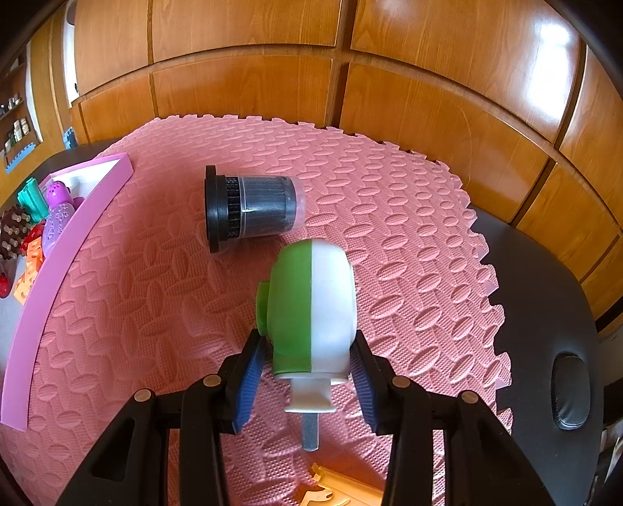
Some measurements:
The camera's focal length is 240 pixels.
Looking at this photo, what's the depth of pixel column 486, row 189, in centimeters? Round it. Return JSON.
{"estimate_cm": 31}

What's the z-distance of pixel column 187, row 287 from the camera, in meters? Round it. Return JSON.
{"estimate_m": 0.14}

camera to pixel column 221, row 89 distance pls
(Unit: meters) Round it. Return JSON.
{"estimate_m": 0.31}

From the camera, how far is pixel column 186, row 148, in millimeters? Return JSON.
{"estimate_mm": 256}

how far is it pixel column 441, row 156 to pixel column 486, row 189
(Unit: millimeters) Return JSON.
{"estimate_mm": 105}

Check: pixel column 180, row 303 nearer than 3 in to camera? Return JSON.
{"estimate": false}

